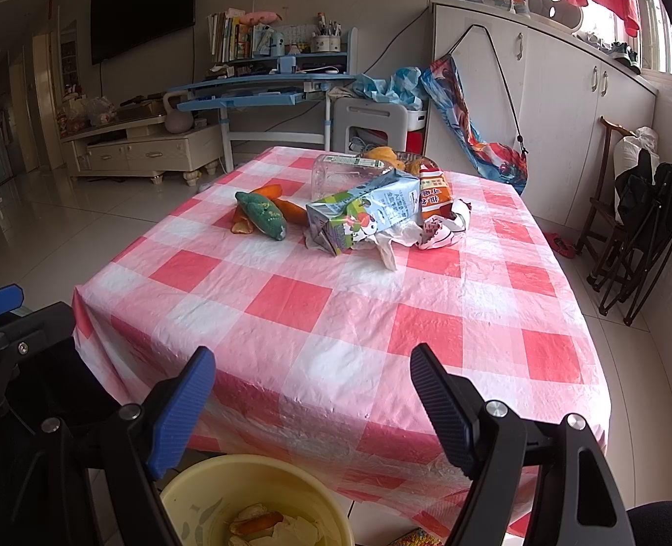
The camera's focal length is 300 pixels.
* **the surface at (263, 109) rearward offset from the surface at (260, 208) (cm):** 114.8
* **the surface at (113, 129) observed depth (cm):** 136.6
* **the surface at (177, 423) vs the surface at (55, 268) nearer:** surface at (177, 423)
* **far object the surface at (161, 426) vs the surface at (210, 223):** surface at (210, 223)
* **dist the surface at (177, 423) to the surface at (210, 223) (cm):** 29.5
